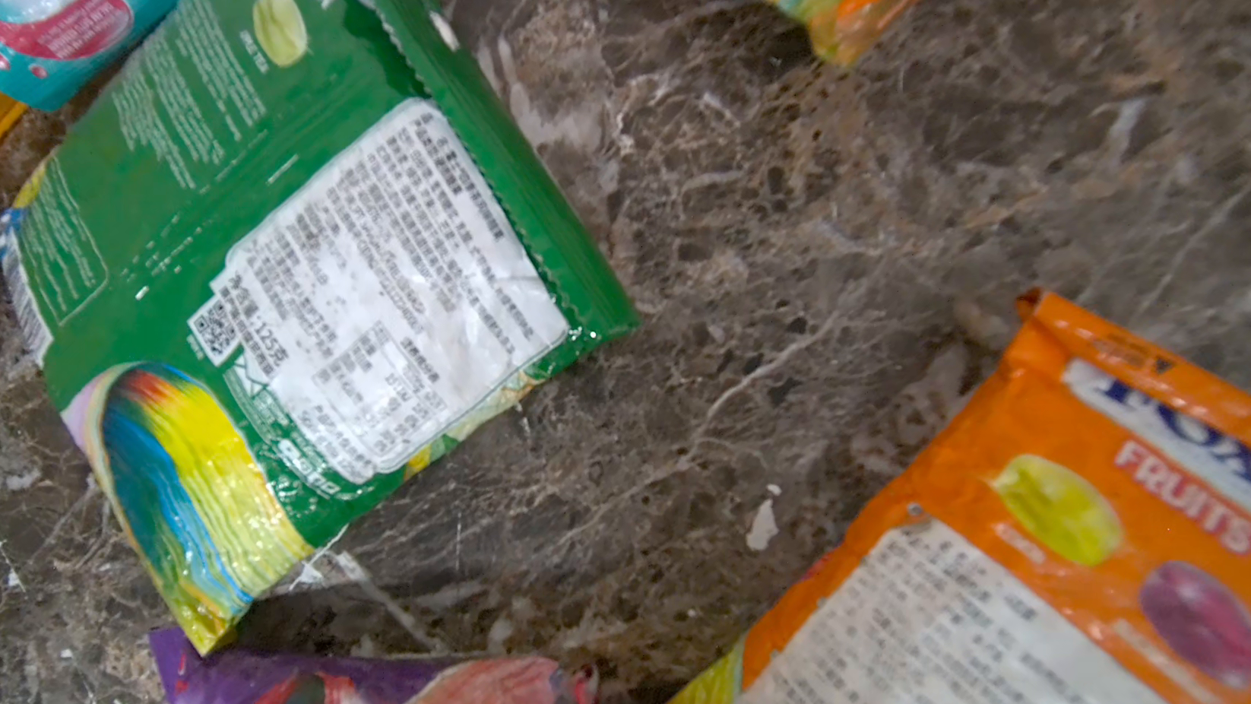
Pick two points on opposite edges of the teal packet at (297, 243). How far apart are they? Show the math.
Actual span ≈ 13.1 cm
Edges: (65, 420), (492, 95)
Apparent span = √((492 − 65)² + (420 − 95)²) = 537 px
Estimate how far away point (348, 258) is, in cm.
10.9
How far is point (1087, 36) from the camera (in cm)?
10.2
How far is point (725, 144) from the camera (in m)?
0.118
